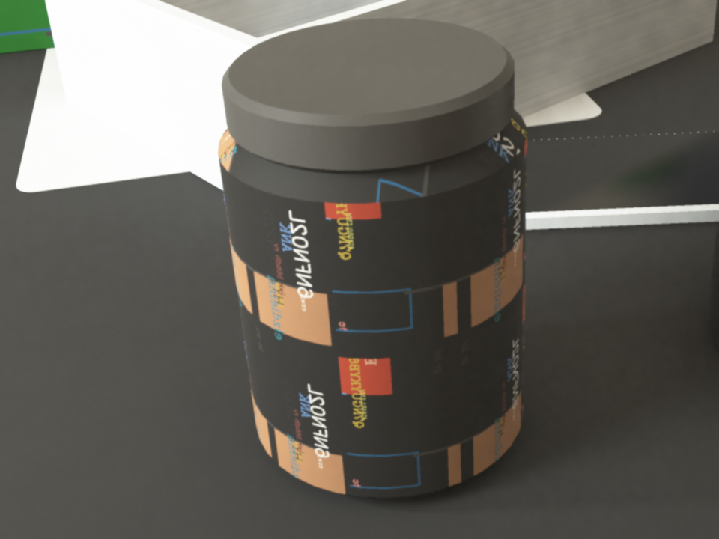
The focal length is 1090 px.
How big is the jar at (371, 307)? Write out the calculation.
Real size ≈ 13.3 cm
Opposite edges: (371, 19), (371, 498)
Size in the image = 498 - 19 = 479 px
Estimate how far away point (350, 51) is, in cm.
28.6
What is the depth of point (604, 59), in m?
0.559
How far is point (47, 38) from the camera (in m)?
0.675
